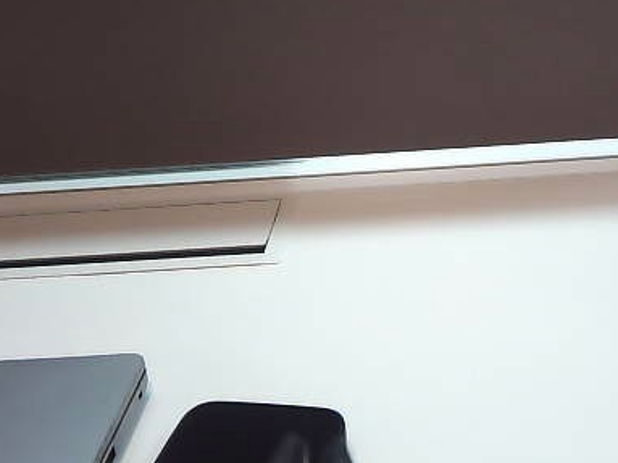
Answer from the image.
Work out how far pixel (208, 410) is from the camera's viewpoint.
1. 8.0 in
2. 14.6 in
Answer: 2. 14.6 in
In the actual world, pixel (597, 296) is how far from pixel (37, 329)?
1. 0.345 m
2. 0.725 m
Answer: 1. 0.345 m
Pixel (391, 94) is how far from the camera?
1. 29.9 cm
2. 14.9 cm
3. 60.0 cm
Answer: 3. 60.0 cm
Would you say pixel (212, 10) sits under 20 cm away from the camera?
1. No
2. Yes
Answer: 1. No
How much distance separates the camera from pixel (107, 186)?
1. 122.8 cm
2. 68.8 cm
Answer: 2. 68.8 cm
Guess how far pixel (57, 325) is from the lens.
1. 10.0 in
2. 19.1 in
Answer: 2. 19.1 in
